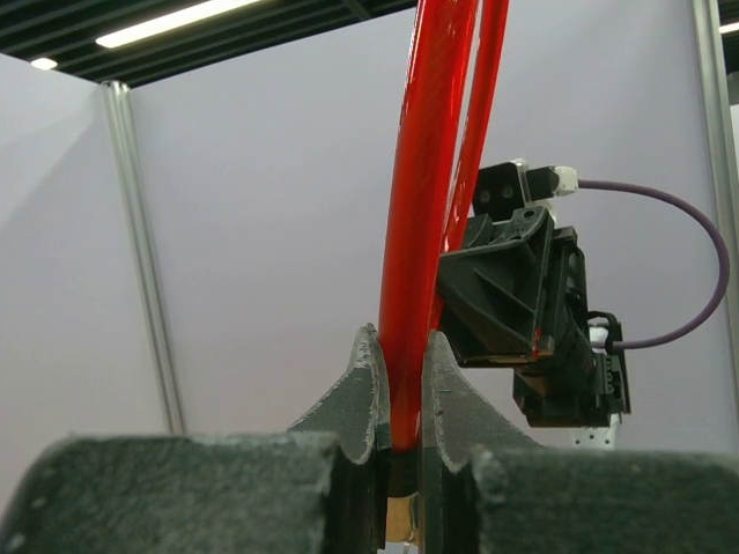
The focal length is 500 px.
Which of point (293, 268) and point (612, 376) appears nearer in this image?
point (612, 376)

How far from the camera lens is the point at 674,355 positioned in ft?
2.40

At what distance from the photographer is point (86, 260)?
2.982 feet

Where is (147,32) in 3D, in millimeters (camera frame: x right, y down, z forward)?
(-1253, -1386, 2946)

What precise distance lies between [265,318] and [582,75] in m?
0.68

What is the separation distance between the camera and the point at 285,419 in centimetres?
96.8

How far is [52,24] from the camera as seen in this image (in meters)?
3.00

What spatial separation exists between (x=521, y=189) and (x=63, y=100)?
0.89 metres

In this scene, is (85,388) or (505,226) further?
(85,388)

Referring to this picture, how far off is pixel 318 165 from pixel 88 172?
41.4 centimetres

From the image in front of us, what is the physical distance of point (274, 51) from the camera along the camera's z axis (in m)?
0.90

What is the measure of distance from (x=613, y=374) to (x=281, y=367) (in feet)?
2.24

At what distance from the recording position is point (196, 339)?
101.4cm

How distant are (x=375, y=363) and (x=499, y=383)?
0.77 metres

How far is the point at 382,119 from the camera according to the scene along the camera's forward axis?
846 mm

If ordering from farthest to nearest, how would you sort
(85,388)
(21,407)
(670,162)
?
(85,388), (21,407), (670,162)

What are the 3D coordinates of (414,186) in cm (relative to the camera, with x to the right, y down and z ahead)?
(0.9, -1.9, 10.3)

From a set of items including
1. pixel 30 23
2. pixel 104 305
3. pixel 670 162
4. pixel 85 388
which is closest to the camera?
pixel 670 162

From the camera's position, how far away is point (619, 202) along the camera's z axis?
736 millimetres

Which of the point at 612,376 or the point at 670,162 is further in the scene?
the point at 670,162

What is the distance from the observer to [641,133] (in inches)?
28.18

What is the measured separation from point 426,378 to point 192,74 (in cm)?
100.0

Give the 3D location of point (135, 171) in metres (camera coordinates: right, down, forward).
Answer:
(-0.450, -0.204, 1.010)
